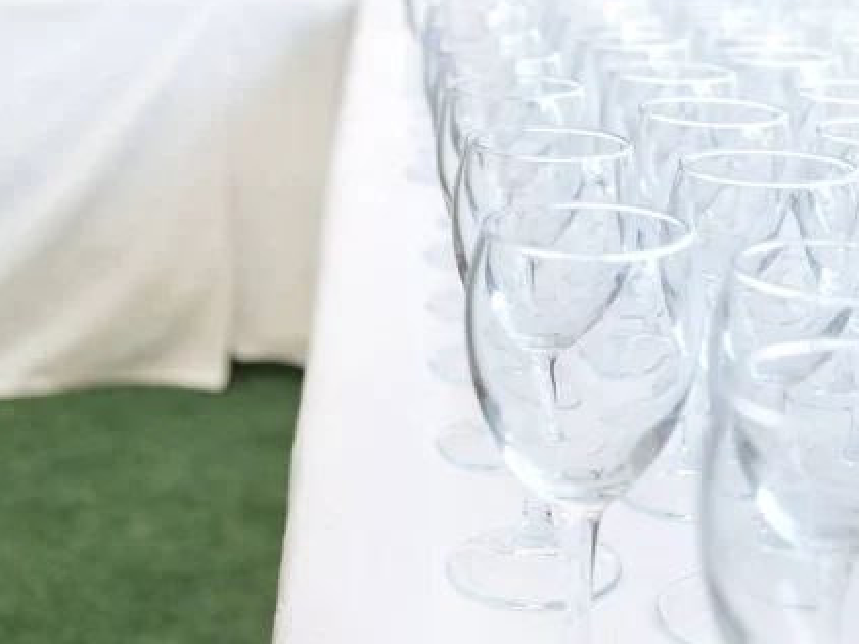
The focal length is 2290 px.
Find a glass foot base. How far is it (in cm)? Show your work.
Position in the image: (522, 571)
Edge pixels: (446, 565), (620, 575)
Size in the image = √((620 − 446)² + (575 − 565)²) = 174 px
Real size ≈ 5.7 cm
Depth = focal length × real size ÷ size in the image = 2290 × 5.7 ÷ 174 = 75.0 cm
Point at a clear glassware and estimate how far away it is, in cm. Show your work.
Position in the image: (479, 197)
Edge pixels: (520, 606), (536, 127)
Size in the image = √((536 − 520)² + (606 − 127)²) = 479 px
Real size ≈ 16.3 cm
Depth = focal length × real size ÷ size in the image = 2290 × 16.3 ÷ 479 = 77.9 cm
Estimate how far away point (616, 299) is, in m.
0.710
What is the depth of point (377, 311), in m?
0.903
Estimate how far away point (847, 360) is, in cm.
65.9
